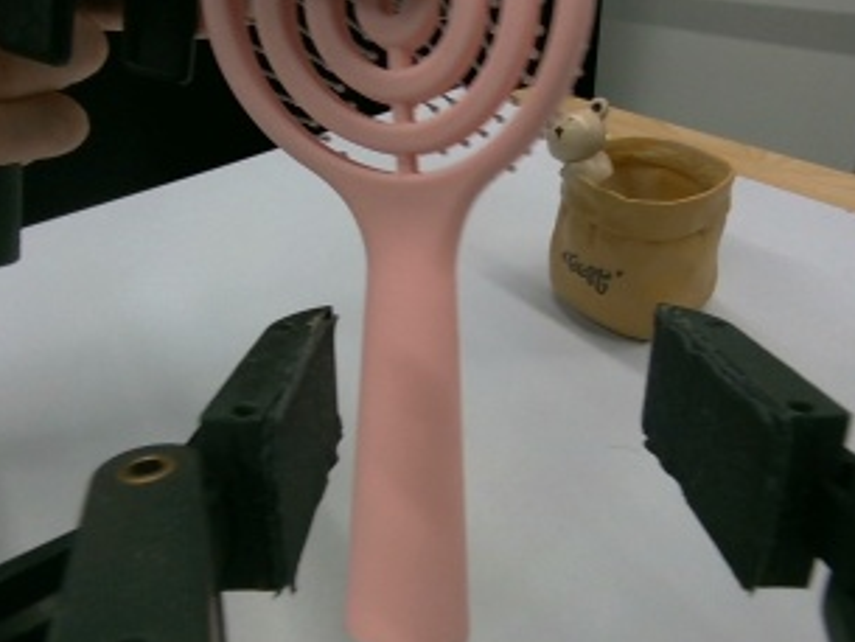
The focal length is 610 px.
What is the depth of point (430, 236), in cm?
12.6
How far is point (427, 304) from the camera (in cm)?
12.6
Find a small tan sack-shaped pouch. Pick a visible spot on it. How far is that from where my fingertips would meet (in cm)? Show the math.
Where the fingertips would meet: at (490, 349), depth ~ 11.2 cm
Small tan sack-shaped pouch: at (637, 236), depth ~ 26.7 cm
Forward = object depth - fingertip depth = 26.7 - 11.2 = 15.5 cm
Right of the fingertips ~ 7.7 cm
Down from the fingertips ~ -4.0 cm
Total distance = sqrt(forward**2 + right**2 + down**2) = sqrt(15.5**2 + 7.7**2 + (-4.0)**2) = 17.8 cm
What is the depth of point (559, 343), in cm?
30.6
